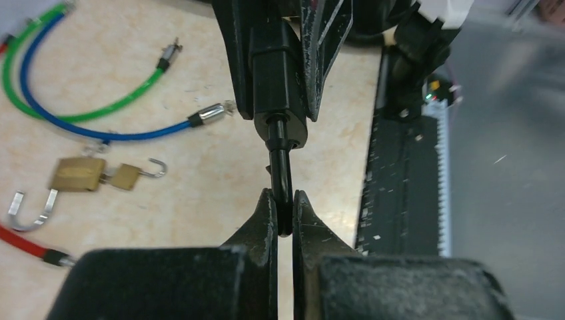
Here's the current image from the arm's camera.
Measured across, the brass padlock seen at (77, 175) comes to seven centimetres.
Along the camera's viewing axis, the brass padlock seen at (77, 175) is forty-two centimetres out.
